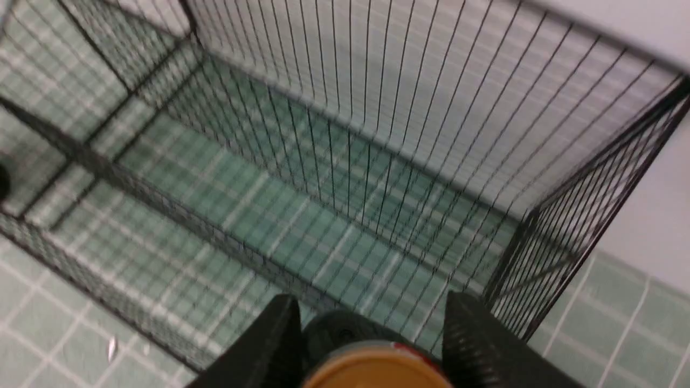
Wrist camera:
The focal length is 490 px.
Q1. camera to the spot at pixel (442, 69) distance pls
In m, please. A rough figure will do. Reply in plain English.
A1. In this image, the depth of the spot at pixel (442, 69) is roughly 0.33 meters.

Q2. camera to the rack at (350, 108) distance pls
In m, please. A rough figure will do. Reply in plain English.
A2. In this image, the depth of the rack at (350, 108) is roughly 0.45 meters.

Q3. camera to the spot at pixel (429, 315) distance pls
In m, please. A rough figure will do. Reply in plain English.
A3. In this image, the depth of the spot at pixel (429, 315) is roughly 0.41 meters.

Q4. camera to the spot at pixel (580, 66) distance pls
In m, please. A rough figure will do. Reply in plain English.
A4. In this image, the depth of the spot at pixel (580, 66) is roughly 0.26 meters.

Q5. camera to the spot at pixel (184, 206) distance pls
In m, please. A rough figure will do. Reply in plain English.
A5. In this image, the depth of the spot at pixel (184, 206) is roughly 0.45 meters.

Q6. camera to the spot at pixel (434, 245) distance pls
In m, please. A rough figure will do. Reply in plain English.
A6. In this image, the depth of the spot at pixel (434, 245) is roughly 0.43 meters.

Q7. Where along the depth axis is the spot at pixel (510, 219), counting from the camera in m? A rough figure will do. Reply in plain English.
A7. Along the camera's viewing axis, the spot at pixel (510, 219) is 0.44 meters out.

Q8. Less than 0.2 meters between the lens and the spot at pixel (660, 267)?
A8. No.

